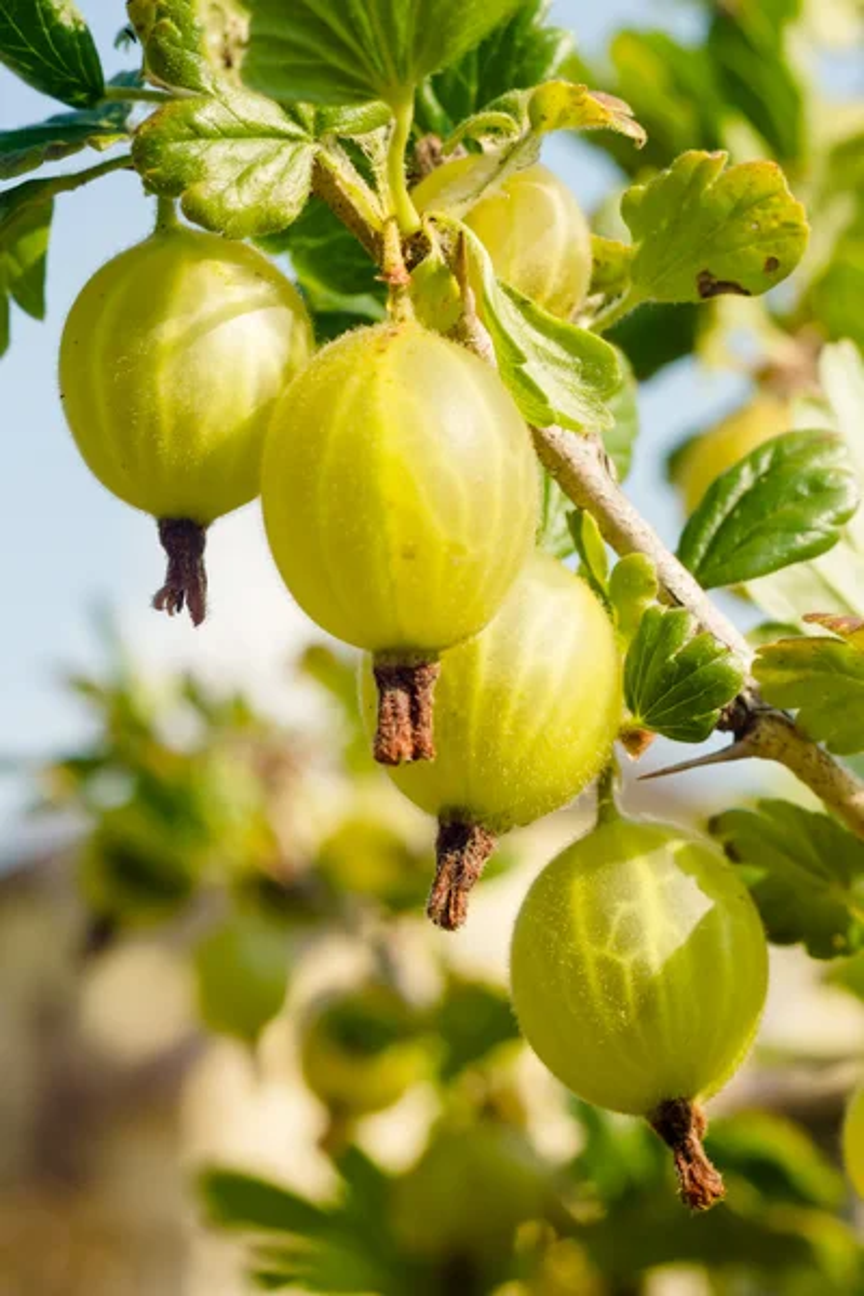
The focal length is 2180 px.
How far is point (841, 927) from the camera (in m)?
0.186
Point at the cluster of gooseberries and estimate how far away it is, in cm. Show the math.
Location: (433, 631)
Edge pixels: (165, 217), (718, 1193)
Size in pixels = sqrt((718 - 165)**2 + (1193 - 217)**2) = 1122 px
Physical size ~ 7.8 cm
Distance = focal length * physical size / size in pixels = 2180 * 7.8 / 1122 = 15.2 cm
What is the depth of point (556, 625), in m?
0.152
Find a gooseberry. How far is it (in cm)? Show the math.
Location: (400, 508)
Edge pixels: (392, 327), (409, 759)
Size in pixels = sqrt((409 - 392)**2 + (759 - 327)**2) = 432 px
Physical size ~ 2.8 cm
Distance = focal length * physical size / size in pixels = 2180 * 2.8 / 432 = 14.1 cm
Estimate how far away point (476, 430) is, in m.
0.141
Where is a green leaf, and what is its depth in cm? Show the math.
Location: (545, 355)
Edge pixels: (463, 227), (605, 428)
Size in pixels = sqrt((605 - 463)**2 + (428 - 227)**2) = 246 px
Physical size ~ 1.7 cm
Distance = focal length * physical size / size in pixels = 2180 * 1.7 / 246 = 15.1 cm
